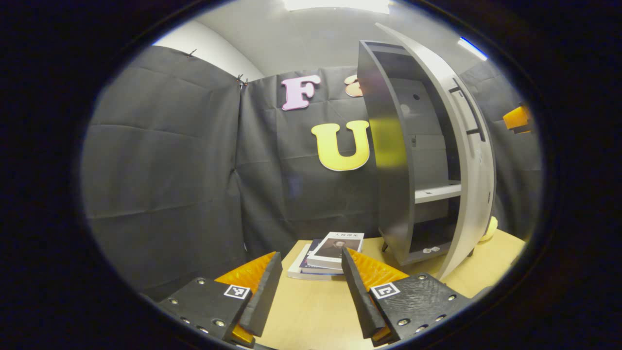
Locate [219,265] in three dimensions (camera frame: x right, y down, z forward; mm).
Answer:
(-481, 535, 596)

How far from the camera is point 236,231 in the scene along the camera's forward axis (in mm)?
810

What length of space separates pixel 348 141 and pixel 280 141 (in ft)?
1.382

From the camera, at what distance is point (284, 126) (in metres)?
0.950

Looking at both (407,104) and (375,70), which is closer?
(375,70)

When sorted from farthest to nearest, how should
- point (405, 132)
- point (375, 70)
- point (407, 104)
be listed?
1. point (407, 104)
2. point (375, 70)
3. point (405, 132)

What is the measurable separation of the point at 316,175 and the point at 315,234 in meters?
0.412

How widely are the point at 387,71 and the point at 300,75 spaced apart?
0.713m

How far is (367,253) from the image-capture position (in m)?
0.626

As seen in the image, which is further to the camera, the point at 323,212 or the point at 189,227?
the point at 323,212

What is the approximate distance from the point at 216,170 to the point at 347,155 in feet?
2.498

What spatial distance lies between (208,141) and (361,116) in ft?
3.048

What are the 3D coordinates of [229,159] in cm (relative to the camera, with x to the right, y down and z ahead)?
(-49.6, -12.3, 87.0)

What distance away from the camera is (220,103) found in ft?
2.676

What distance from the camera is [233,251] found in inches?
28.80

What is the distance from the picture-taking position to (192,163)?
60.4cm

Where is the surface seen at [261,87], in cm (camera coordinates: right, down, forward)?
(-38.0, -79.9, 99.2)

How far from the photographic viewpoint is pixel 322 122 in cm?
92.0

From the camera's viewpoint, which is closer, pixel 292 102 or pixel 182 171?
pixel 182 171

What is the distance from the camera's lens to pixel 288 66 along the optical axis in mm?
2031

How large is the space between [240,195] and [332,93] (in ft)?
3.289

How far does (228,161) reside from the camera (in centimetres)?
85.9

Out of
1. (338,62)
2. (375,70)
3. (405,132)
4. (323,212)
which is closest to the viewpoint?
(405,132)
